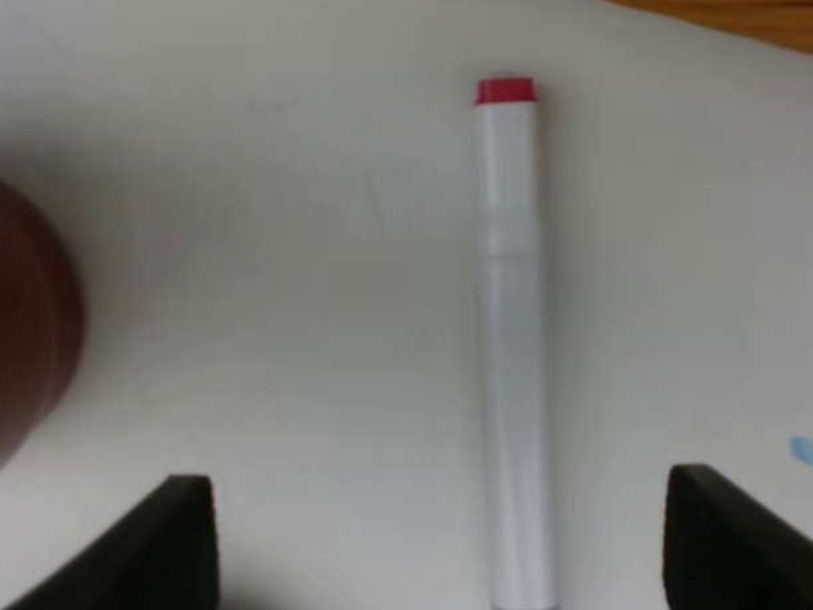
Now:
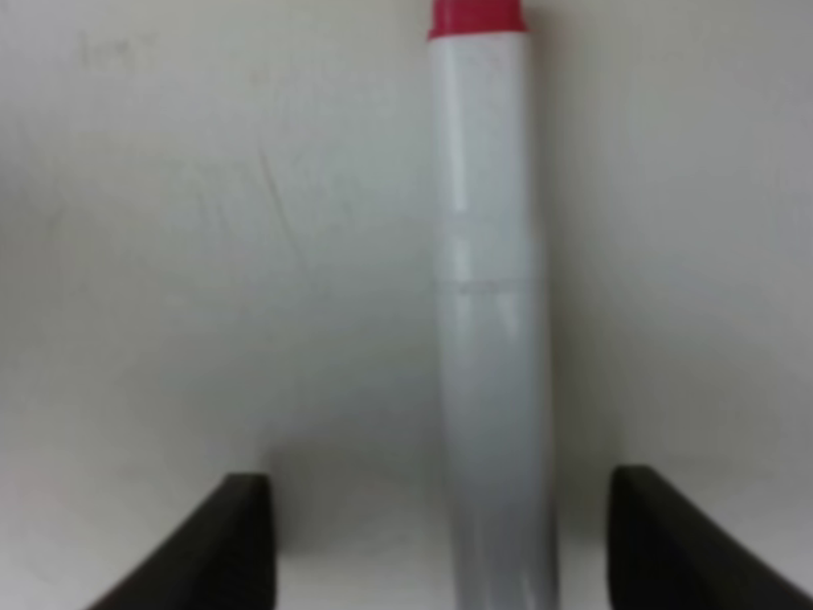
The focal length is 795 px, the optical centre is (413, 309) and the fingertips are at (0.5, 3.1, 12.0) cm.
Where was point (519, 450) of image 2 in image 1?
[529, 365]
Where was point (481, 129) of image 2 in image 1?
[507, 158]
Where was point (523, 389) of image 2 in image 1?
[533, 324]
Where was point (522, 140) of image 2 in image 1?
[532, 166]
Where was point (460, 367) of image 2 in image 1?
[492, 309]
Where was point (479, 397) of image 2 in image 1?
[505, 329]
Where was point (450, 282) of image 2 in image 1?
[487, 254]
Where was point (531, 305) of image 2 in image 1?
[538, 269]
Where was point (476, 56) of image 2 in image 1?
[505, 116]
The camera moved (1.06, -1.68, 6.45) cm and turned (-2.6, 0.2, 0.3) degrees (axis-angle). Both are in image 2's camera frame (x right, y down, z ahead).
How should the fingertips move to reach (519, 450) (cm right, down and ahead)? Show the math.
In image 1: (529, 365)
Lens distortion: small
Corrected for the turn = (529, 365) rotated by (2.6, -0.2, -0.3) degrees = (526, 328)
Parallax in y = 328 - 450 = -122 px
Pixels from centre = 328 - 309 = 19 px
Depth = (focal length * move down - pixels from centre * move ahead) / parallax = (795 * (-1.68) - 19 * 6.45) / (-122) = (-1335.6 - 122.55) / (-122) = -1458.15 / (-122) = 12.0 cm
Right of the camera = (x - centre x) * depth / focal length = (519 - 413) * 12.0 / 795 = 1.6 cm
Down from the camera = (y - centre y) * depth / focal length = (450 - 309) * 12.0 / 795 = 2.1 cm
Offset = (right, down, depth) - fingertips = (1.6, 2.1, 12.0) - (0.5, 3.1, 12.0) = (1.1, -1.0, 0.0) cm
If I closed now, would that point be between the fingertips? yes
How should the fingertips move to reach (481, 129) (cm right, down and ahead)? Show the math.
In image 1: (507, 158)
Lens distortion: small
Corrected for the turn = (507, 158) rotated by (2.6, -0.2, -0.3) degrees = (504, 120)
Parallax in x = 504 - 481 = 23 px
Pixels from centre = 504 - 413 = 91 px
Depth = (focal length * move right - pixels from centre * move ahead) / parallax = (795 * 1.06 - 91 * 6.45) / 23 = (842.7 - 586.95) / 23 = 255.75 / 23 = 11.1 cm
Right of the camera = (x - centre x) * depth / focal length = (481 - 413) * 11.1 / 795 = 0.9 cm
Down from the camera = (y - centre y) * depth / focal length = (129 - 309) * 11.1 / 795 = -2.5 cm
Offset = (right, down, depth) - fingertips = (0.9, -2.5, 11.1) - (0.5, 3.1, 12.0) = (0.4, -5.6, -0.9) cm
If I closed now, would that point be between the fingertips? no
